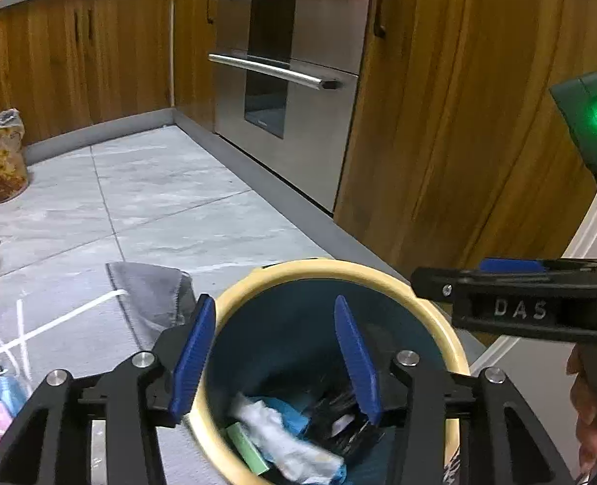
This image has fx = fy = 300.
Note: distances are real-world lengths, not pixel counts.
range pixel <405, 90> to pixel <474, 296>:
17 inches.
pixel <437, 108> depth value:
16 inches.
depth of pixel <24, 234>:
25 inches.
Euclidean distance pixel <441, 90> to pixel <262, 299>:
15 inches.
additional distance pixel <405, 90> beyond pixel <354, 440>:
4 inches.
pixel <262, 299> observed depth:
12 inches.
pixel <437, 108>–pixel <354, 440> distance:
19 inches.
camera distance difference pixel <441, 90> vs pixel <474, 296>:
11 inches.
